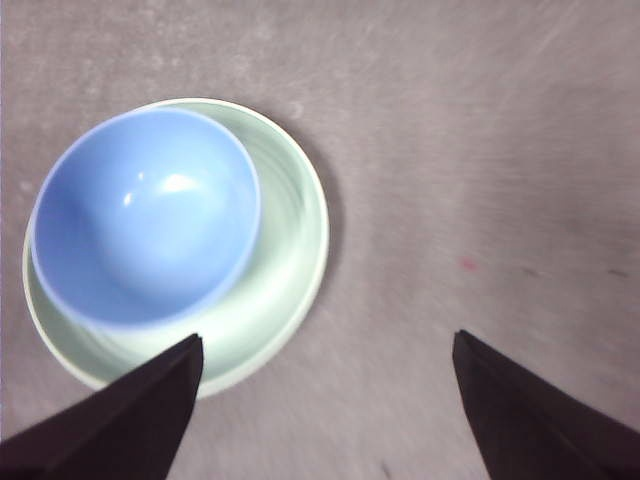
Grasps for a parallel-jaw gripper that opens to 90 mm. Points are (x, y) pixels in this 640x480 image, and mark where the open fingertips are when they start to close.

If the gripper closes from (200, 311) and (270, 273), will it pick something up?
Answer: No

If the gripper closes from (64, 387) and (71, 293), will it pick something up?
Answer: No

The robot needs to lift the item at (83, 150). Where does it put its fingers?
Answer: [[192, 177], [239, 120]]

